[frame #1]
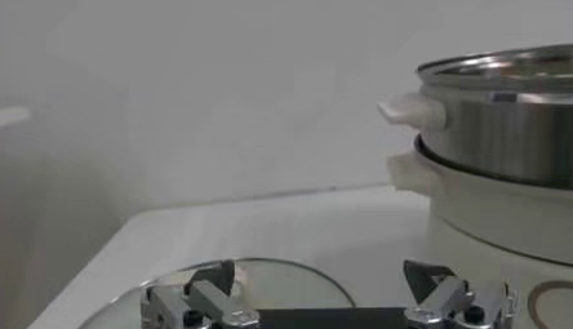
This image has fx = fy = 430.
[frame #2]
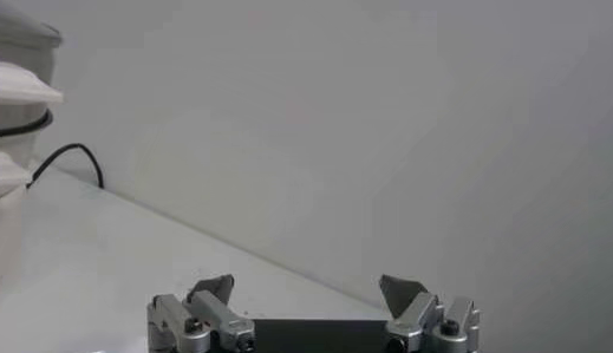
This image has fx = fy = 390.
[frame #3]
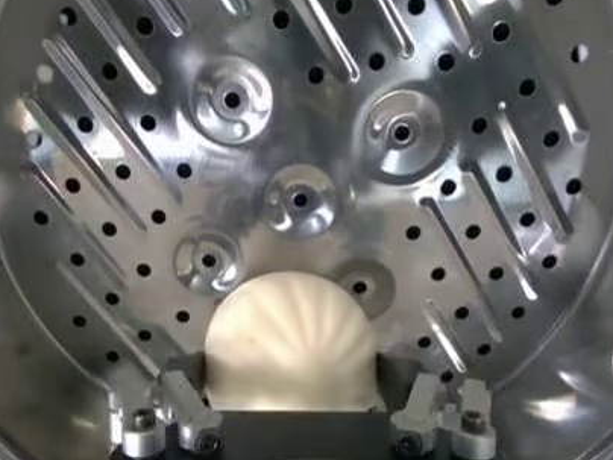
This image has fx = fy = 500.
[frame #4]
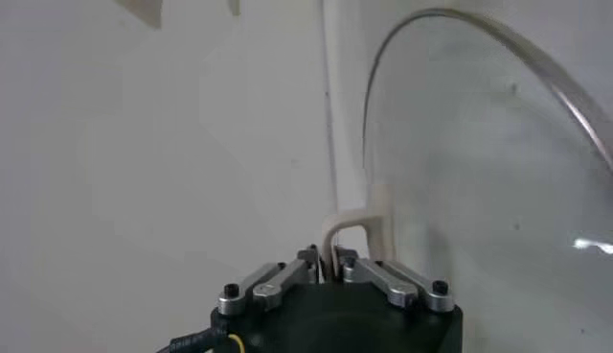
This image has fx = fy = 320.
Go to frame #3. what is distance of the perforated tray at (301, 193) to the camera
about 22.2 centimeters
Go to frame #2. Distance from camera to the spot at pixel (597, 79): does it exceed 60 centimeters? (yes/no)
no
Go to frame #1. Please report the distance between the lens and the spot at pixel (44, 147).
about 74.1 centimeters
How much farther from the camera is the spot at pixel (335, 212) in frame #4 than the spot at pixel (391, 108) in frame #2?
7.8 centimeters
